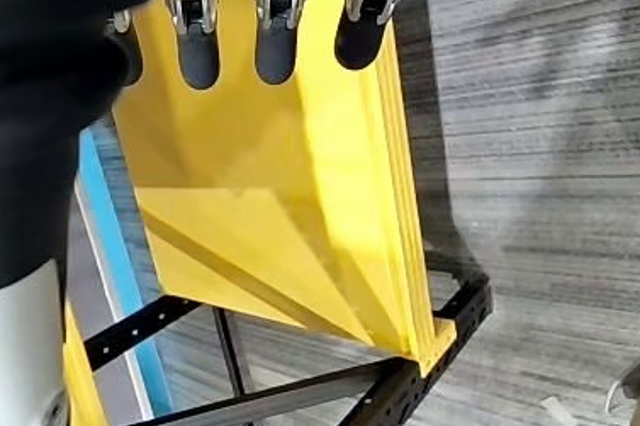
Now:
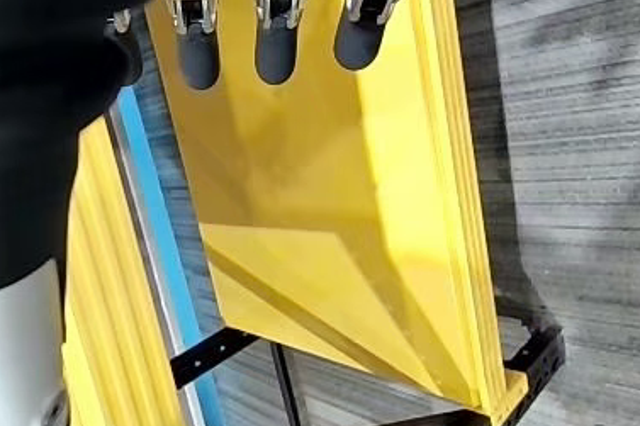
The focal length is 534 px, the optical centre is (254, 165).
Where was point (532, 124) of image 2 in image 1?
[461, 77]
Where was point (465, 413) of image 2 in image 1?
[396, 360]
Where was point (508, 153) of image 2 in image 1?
[439, 107]
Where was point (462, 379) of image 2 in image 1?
[393, 327]
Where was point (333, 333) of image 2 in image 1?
[271, 292]
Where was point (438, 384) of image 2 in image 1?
[370, 334]
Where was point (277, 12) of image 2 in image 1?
on the gripper
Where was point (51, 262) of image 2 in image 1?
on the gripper
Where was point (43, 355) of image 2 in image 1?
on the gripper
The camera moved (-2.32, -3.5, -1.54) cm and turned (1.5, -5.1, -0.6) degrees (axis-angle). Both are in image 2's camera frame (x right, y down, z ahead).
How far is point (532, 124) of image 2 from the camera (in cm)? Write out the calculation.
Same point in image 1: (461, 77)
Lens distortion: small
Without the rotation = (461, 77) rotated by (-1.5, 5.1, 0.6) degrees = (518, 91)
Shift in y = 91 − 124 = -33 px
Pixels from centre = 91 − 165 = -74 px
Depth = (focal length × move down − pixels from centre × move ahead) ÷ shift = (534 × (-3.5) − (-74) × (-1.54)) ÷ (-33) = (-1869 − 113.96) ÷ (-33) = -1982.96 ÷ (-33) = 60.1 cm
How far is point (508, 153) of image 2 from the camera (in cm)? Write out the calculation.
Same point in image 1: (439, 107)
Lens distortion: small
Without the rotation = (439, 107) rotated by (-1.5, 5.1, 0.6) degrees = (494, 122)
Shift in y = 122 − 153 = -31 px
Pixels from centre = 122 − 165 = -43 px
Depth = (focal length × move down − pixels from centre × move ahead) ÷ shift = (534 × (-3.5) − (-43) × (-1.54)) ÷ (-31) = (-1869 − 66.22) ÷ (-31) = -1935.22 ÷ (-31) = 62.4 cm
